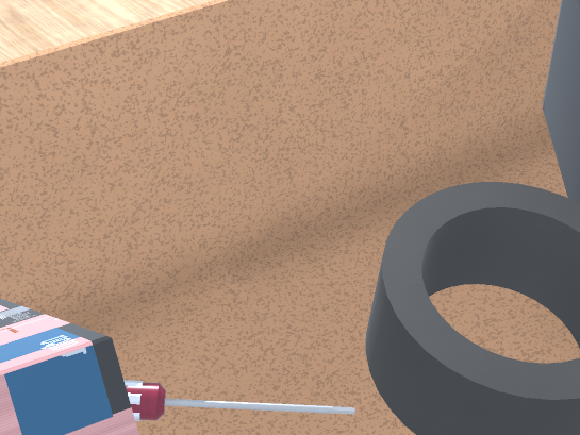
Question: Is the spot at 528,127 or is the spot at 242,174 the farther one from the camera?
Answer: The spot at 528,127 lies farther out.

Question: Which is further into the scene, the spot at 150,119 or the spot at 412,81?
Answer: Farther: the spot at 412,81

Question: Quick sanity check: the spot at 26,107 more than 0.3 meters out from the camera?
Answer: Yes

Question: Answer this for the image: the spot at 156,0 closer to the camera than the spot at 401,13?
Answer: No

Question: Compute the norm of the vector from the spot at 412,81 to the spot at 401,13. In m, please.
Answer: That's roughly 0.048 meters.

